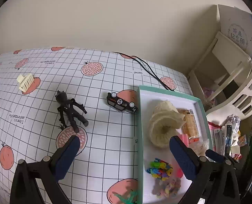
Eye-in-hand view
depth of the grid tablecloth at 107,134: 8.2 inches.
distance camera to the spot at pixel 121,196: 5.6 inches.
distant one of the spot at pixel 97,109, the spot at pixel 116,85: The spot at pixel 116,85.
the spot at pixel 210,103 distance to camera: 13.6 inches.
